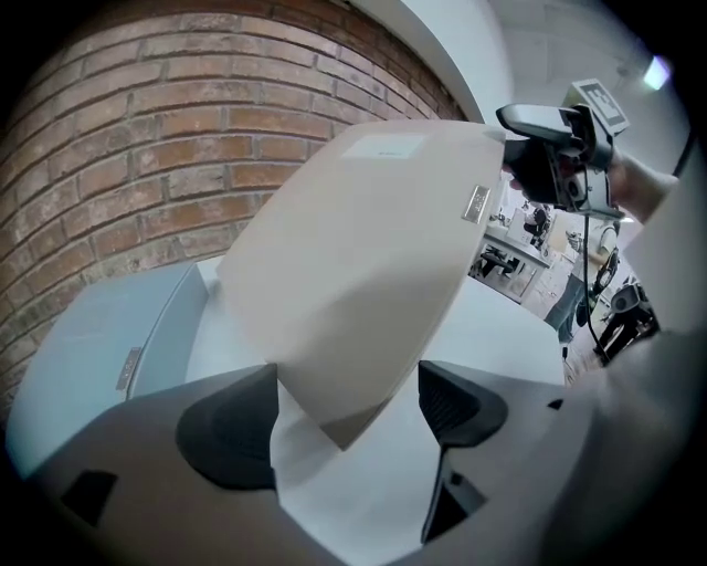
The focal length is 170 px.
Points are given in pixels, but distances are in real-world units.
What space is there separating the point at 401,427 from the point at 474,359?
4.90 inches

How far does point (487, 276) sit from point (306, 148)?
1.297 metres

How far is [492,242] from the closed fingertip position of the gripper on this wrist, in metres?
1.424

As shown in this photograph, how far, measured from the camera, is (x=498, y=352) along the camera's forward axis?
17.2 centimetres

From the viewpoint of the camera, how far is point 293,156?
1.016 ft

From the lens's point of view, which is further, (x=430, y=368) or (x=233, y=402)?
(x=430, y=368)

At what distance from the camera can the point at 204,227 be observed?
264 millimetres

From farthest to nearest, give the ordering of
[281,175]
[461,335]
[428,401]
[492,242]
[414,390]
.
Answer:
[492,242] → [281,175] → [461,335] → [414,390] → [428,401]

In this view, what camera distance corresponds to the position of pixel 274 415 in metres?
0.069

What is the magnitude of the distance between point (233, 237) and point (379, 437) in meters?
0.413

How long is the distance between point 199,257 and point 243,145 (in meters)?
0.244

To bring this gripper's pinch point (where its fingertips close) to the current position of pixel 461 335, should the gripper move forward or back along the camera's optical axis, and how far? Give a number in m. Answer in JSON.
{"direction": "forward", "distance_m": 0.086}

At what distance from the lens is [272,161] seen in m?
0.289

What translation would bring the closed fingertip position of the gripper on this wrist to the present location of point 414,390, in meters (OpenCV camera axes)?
(0.055, 0.048, 0.026)

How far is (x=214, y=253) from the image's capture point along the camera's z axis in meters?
0.301

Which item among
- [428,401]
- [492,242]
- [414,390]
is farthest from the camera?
[492,242]

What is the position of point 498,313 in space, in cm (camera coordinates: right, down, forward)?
(27.3, 5.4, 24.0)

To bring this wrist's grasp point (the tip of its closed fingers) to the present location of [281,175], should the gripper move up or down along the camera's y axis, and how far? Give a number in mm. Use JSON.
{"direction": "up", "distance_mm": 294}

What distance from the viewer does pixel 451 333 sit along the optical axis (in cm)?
19.8

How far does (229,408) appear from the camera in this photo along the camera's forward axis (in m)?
0.041

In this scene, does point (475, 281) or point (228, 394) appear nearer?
point (228, 394)

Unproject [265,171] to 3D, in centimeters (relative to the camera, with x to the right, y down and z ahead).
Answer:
(-17.5, -23.6, 29.2)

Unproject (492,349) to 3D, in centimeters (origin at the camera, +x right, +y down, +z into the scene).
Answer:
(19.5, 9.0, 17.6)

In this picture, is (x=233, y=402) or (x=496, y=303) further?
(x=496, y=303)

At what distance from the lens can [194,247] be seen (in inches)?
10.47

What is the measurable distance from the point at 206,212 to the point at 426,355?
1.430 ft

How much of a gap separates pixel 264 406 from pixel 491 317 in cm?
32.7
